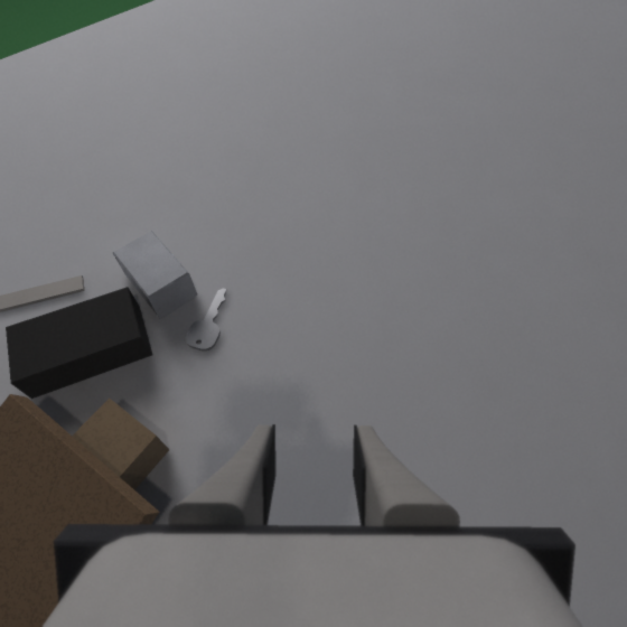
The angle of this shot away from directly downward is 32°.
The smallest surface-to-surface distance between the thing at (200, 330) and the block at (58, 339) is 1.0 inches.
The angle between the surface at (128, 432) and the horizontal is 0°.
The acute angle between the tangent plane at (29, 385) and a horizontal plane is 90°.
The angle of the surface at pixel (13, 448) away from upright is 73°.
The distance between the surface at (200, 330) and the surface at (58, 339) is 3.6 inches.
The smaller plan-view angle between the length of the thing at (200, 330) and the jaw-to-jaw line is 74°.
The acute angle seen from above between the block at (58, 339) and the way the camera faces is 69°.
